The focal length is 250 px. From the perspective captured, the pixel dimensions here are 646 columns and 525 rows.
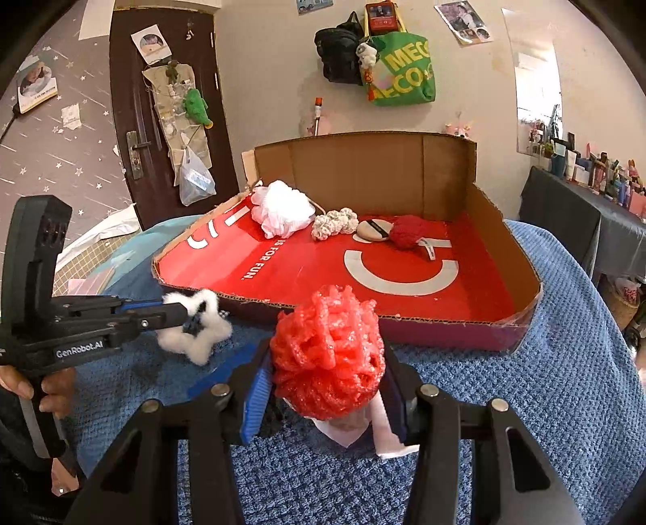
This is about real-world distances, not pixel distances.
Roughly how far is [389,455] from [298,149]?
400 millimetres

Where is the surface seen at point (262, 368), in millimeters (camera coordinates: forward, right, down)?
(88, -23, 34)

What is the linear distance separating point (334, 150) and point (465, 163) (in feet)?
0.65

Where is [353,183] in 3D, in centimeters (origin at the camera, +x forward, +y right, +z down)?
(36.5, 4.8, -15.1)

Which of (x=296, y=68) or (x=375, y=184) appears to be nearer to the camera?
(x=375, y=184)

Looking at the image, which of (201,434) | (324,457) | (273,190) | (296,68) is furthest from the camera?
(296,68)

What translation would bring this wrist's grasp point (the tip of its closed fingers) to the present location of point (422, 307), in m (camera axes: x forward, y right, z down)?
(0.081, 0.088, -0.012)

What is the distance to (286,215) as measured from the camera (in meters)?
0.34

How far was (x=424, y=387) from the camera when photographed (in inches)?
2.98

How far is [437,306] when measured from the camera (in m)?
0.21

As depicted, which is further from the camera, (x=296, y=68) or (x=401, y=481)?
(x=296, y=68)

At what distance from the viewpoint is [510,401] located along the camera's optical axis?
4.80 inches

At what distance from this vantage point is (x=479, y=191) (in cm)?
25.0

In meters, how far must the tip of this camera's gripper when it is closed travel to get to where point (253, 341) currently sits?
0.10

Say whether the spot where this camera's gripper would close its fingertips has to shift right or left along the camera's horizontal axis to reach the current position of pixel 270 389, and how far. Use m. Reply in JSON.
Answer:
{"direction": "left", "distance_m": 0.024}

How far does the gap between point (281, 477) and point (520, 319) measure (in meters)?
0.18

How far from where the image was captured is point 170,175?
1075mm

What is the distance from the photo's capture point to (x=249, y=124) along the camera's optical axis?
128.8 centimetres

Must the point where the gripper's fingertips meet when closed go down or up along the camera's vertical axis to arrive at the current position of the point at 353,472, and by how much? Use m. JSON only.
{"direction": "down", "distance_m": 0.074}

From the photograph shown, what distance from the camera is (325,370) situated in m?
0.09

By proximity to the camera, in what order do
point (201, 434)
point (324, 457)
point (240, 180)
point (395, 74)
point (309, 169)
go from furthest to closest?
point (240, 180) > point (395, 74) > point (309, 169) > point (324, 457) > point (201, 434)

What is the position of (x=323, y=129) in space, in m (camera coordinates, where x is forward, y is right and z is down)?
(1.106, -0.001, -0.776)

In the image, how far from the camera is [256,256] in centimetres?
32.3

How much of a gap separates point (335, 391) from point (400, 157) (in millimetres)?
338

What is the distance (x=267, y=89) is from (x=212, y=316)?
4.872ft

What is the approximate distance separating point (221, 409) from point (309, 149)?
0.38 metres

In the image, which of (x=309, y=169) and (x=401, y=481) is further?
(x=309, y=169)
